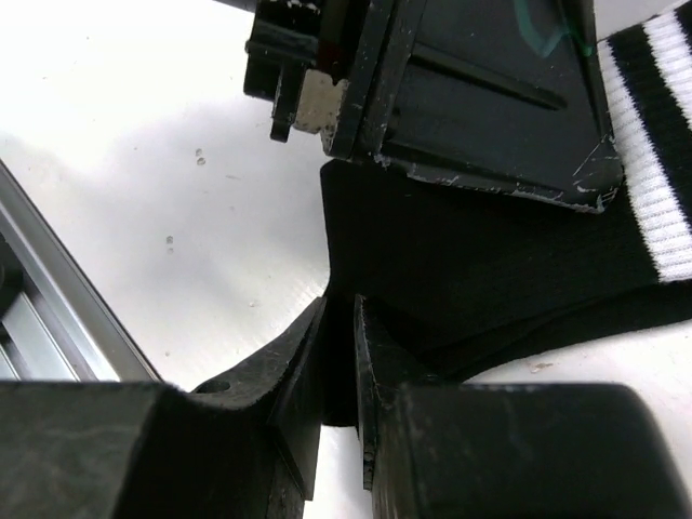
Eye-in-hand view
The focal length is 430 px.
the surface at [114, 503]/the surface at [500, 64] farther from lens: surface at [500, 64]
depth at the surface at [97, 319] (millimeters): 203
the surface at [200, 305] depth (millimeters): 183
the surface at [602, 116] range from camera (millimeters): 106
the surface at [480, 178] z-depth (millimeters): 100
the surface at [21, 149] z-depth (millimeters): 245
